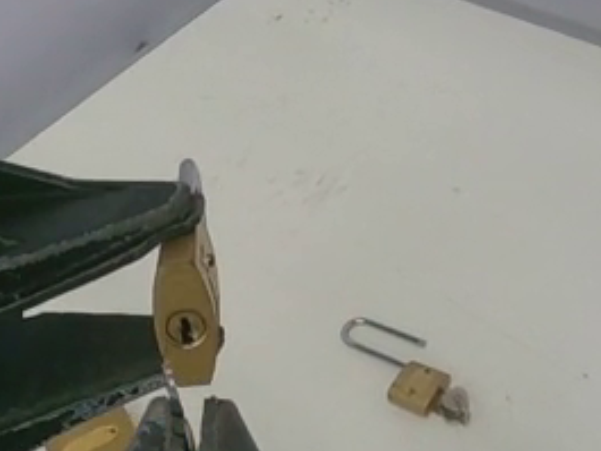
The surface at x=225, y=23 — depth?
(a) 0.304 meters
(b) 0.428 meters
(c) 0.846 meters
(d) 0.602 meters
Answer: c
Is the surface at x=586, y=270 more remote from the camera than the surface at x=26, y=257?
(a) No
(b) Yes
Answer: b
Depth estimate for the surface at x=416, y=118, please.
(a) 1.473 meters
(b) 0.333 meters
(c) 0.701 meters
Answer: c
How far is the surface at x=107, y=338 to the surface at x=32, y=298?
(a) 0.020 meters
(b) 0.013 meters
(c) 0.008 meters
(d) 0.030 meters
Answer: d
